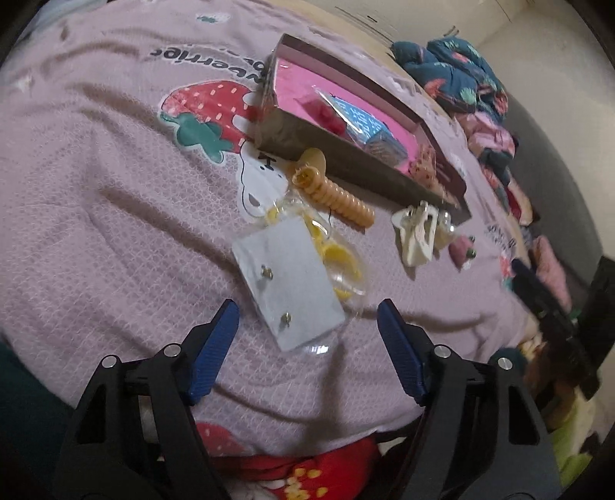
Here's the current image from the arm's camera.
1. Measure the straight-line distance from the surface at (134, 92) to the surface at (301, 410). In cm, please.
25.2
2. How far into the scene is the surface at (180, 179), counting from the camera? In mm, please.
120
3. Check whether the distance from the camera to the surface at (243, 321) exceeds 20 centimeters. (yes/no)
no
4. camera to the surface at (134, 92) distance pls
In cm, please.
12.1
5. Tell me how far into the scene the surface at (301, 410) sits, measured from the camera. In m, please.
0.107
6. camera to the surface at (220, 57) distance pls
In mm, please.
187
